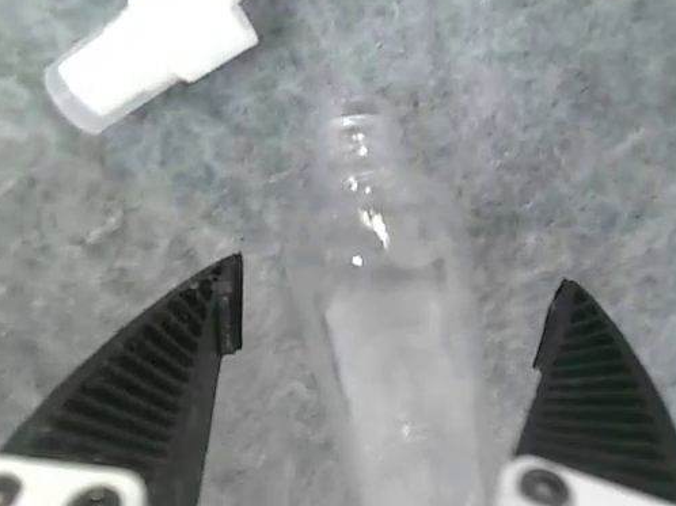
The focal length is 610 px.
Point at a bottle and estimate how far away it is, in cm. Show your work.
Pixel: (376, 262)
Opposite edges: (302, 321), (471, 294)
Span in pixels = √((471 − 302)² + (321 − 294)²) = 171 px
Actual span ≈ 4.9 cm
Distance = focal length × actual span ÷ span in pixels = 610 × 4.9 ÷ 171 = 17.5 cm
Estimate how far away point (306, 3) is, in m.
0.142
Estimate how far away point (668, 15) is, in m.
0.149
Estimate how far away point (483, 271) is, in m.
0.173
